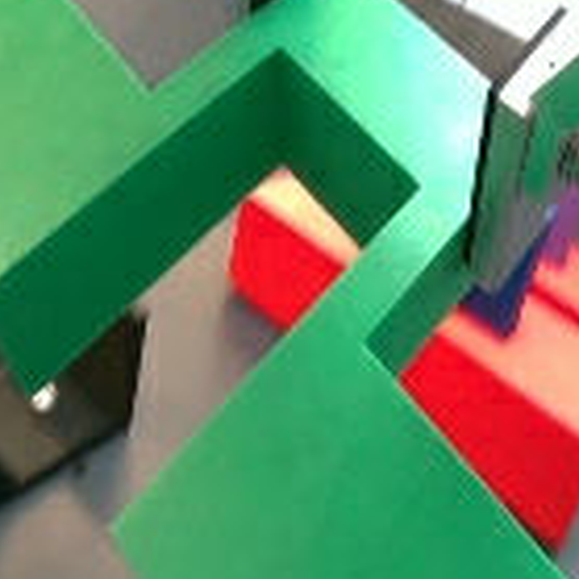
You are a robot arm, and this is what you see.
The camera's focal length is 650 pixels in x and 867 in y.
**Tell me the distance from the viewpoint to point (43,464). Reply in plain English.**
In this image, the depth of point (43,464) is roughly 0.274 m.

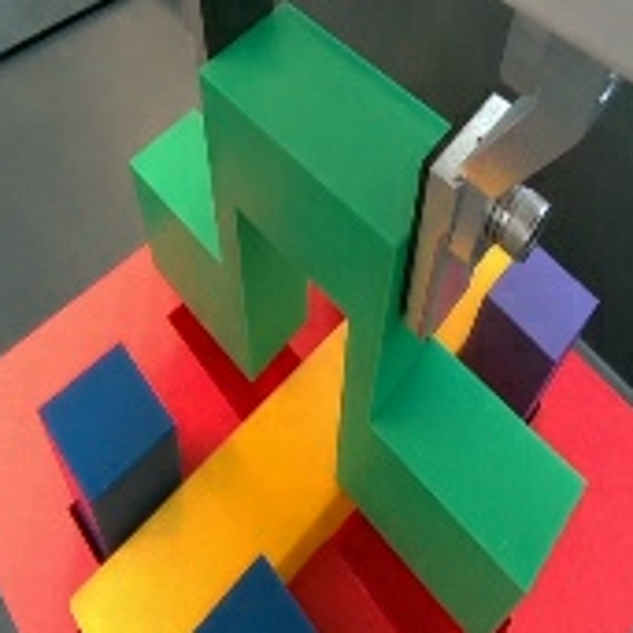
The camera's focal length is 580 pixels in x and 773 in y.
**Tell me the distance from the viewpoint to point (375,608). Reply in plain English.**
In this image, the depth of point (375,608) is roughly 0.208 m.

